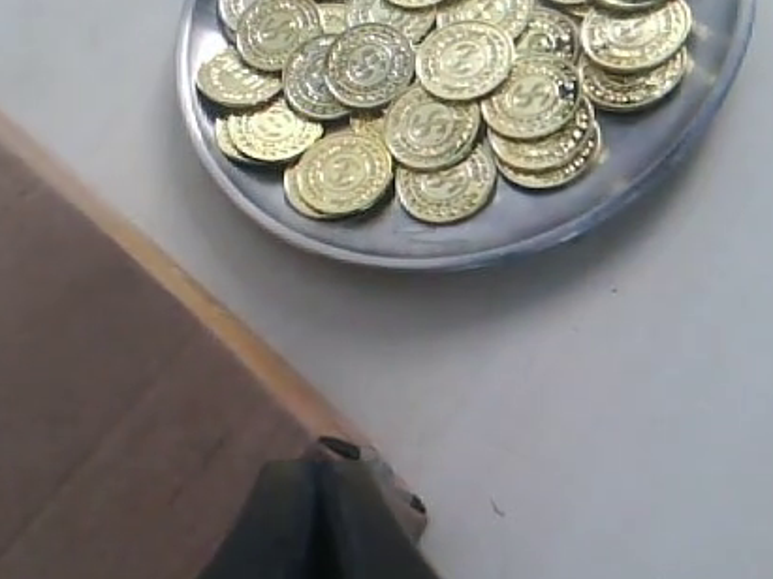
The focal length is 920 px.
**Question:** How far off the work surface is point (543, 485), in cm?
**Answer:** Its height is 0.0 centimetres.

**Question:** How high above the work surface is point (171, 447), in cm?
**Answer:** Its height is 10.5 centimetres.

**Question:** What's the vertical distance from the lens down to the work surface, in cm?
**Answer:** The camera is at 28.6 centimetres.

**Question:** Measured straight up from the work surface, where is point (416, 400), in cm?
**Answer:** It's 0.0 centimetres up.

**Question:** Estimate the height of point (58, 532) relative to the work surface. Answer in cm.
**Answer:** It's 10.5 centimetres up.

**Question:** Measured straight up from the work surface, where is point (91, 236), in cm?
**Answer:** It's 10.6 centimetres up.

